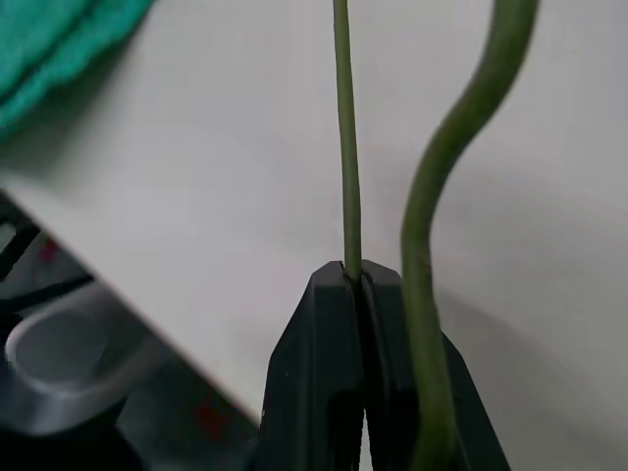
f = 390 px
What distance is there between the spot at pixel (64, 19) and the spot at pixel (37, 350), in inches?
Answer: 9.2 in
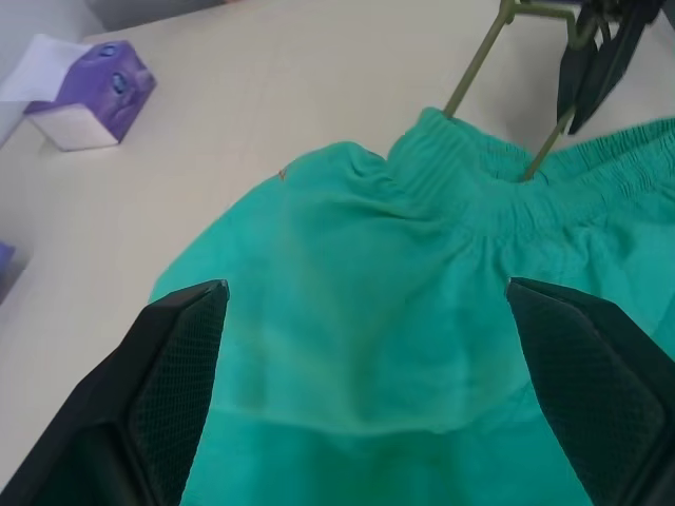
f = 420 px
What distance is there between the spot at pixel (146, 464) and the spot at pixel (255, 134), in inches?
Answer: 15.2 in
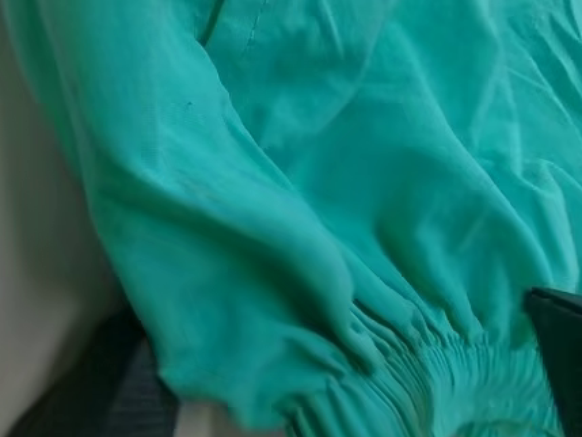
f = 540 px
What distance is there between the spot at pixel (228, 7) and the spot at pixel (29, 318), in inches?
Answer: 2.2 in
